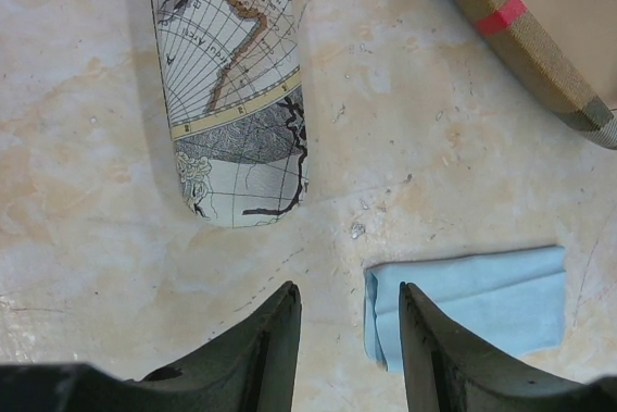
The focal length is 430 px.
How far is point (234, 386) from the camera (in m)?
0.070
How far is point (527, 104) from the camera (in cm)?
27.0
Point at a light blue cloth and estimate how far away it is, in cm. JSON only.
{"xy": [505, 296], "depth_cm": 26.9}
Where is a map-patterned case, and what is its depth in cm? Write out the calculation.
Position in the image: (225, 29)
Edges: (166, 106), (299, 90)
Apparent span = √((299 - 166)² + (106 - 90)²) = 134 px
Physical span ≈ 5.8 cm
Distance = focal length × physical span / apparent span = 430 × 5.8 / 134 = 18.6 cm
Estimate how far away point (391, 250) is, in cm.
24.7
